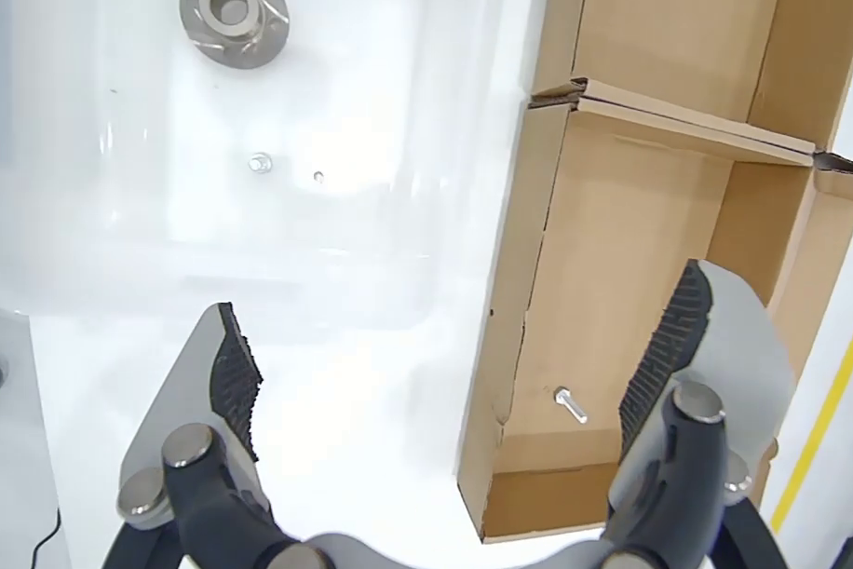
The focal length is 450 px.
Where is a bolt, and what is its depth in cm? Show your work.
Location: (569, 403)
Endpoints: (555, 389), (587, 421)
Apparent size = sqrt((587 - 555)^2 + (421 - 389)^2) = 45 px
Physical size ≈ 4.1 cm
Distance from the camera = focal length * physical size / apparent size = 450 * 4.1 / 45 = 41.0 cm
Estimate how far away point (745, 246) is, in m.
0.368
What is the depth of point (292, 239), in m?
0.296
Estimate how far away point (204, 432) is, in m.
0.081
